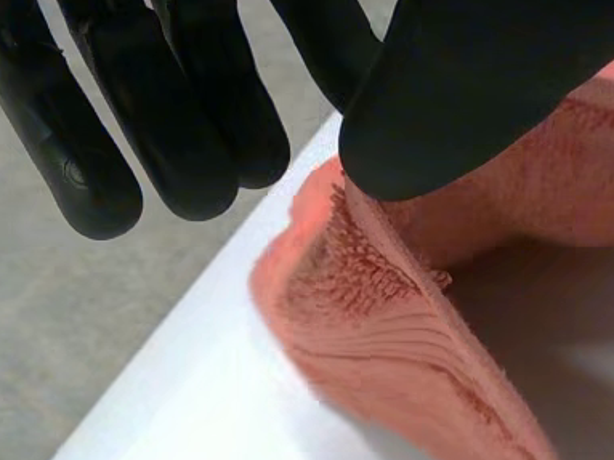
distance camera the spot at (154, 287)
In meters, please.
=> roughly 0.619 meters
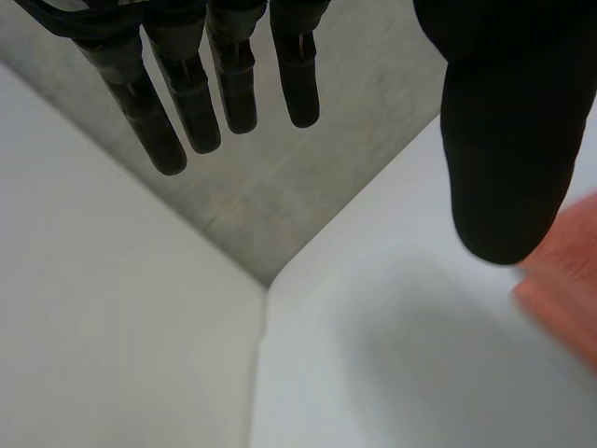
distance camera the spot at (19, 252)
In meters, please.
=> roughly 0.297 meters
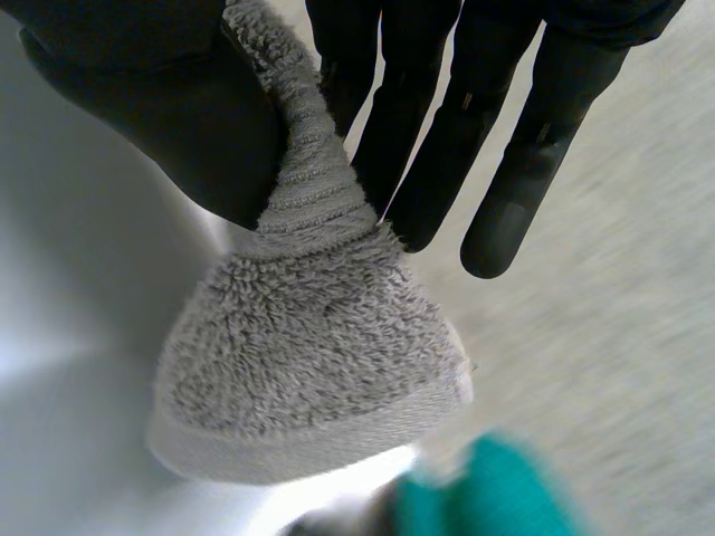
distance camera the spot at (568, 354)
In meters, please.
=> roughly 0.535 meters
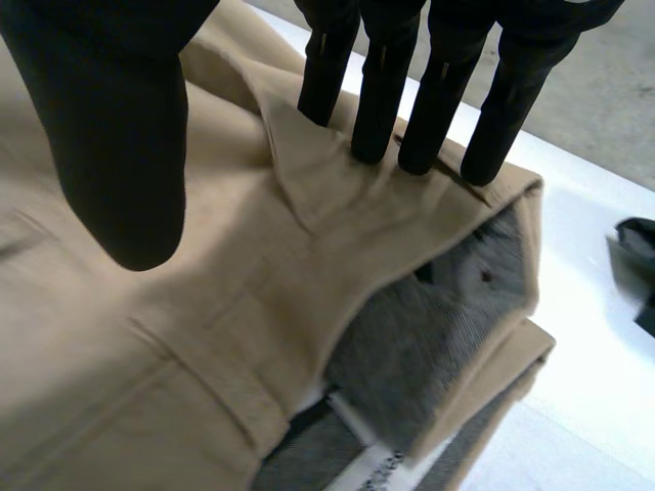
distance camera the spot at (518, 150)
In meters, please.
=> roughly 0.479 meters
